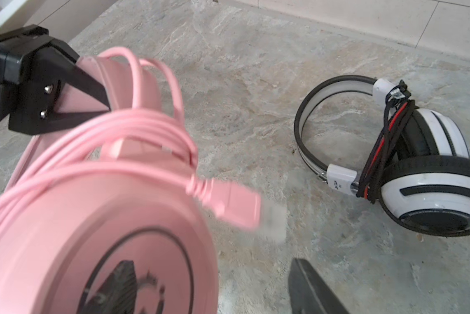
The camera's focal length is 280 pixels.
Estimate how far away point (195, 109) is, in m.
0.503
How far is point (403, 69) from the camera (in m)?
0.478
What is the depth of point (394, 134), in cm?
32.7
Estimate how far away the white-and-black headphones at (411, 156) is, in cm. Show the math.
Actual size ~ 11.8 cm
Edges: (377, 200), (444, 115)
Apparent size = sqrt((444 - 377)**2 + (200 - 115)**2) = 108 px
Depth = focal length * actual size / apparent size = 280 * 11.8 / 108 = 30.6 cm
